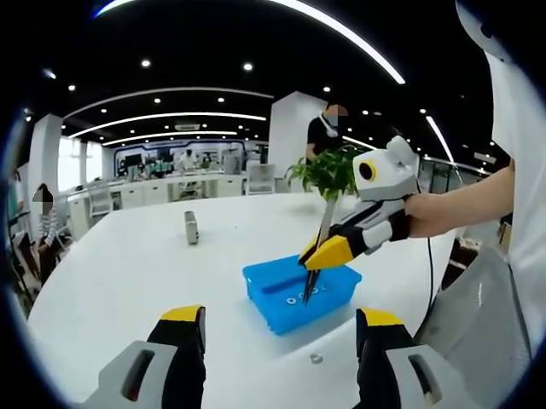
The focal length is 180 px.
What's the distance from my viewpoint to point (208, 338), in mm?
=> about 193 mm
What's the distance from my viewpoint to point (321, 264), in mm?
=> about 174 mm
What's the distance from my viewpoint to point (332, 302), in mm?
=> about 250 mm
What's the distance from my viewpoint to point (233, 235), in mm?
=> about 540 mm
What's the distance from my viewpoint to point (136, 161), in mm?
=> about 3692 mm
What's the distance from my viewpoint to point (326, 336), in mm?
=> about 212 mm
